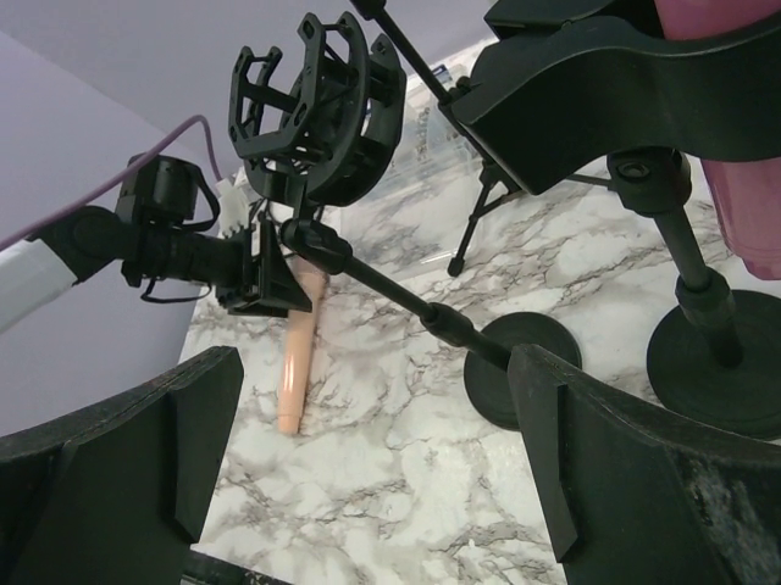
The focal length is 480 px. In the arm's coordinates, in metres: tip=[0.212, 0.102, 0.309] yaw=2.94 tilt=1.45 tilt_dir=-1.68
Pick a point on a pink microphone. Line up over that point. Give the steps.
Pink microphone: at (745, 188)
Going straight down, the gripper lands at: (633, 485)
Error right in the picture ~ 0.108 m
Error up in the picture ~ 0.036 m
Picture right, in the arm's axes = (cos(yaw), sin(yaw)) = (cos(2.94), sin(2.94)) = (-0.980, 0.200)
Picture up, in the arm's axes = (-sin(yaw), cos(yaw)) = (-0.200, -0.980)
Move = error right * picture right + error up * picture up = 0.108 * (-0.980, 0.200) + 0.036 * (-0.200, -0.980) = (-0.113, -0.014) m
New position = tip + move = (0.212, 0.102) + (-0.113, -0.014) = (0.099, 0.088) m
Distance to move = sqrt((-0.113)**2 + (-0.014)**2) = 0.114 m
Lined up before moving (within 0.02 m)? 0.114 >= 0.02, so no
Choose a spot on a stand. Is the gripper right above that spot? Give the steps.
Stand: at (714, 350)
Going straight down, the gripper lands at: (633, 485)
Error right in the picture ~ 0.081 m
Error up in the picture ~ 0.069 m
Picture right, in the arm's axes = (cos(yaw), sin(yaw)) = (cos(2.94), sin(2.94)) = (-0.980, 0.200)
Picture up, in the arm's axes = (-sin(yaw), cos(yaw)) = (-0.200, -0.980)
Move = error right * picture right + error up * picture up = 0.081 * (-0.980, 0.200) + 0.069 * (-0.200, -0.980) = (-0.093, -0.051) m
New position = tip + move = (0.212, 0.102) + (-0.093, -0.051) = (0.119, 0.051) m
Distance to move = sqrt((-0.093)**2 + (-0.051)**2) = 0.106 m
Lined up (within 0.02 m)? 0.106 >= 0.02, so no
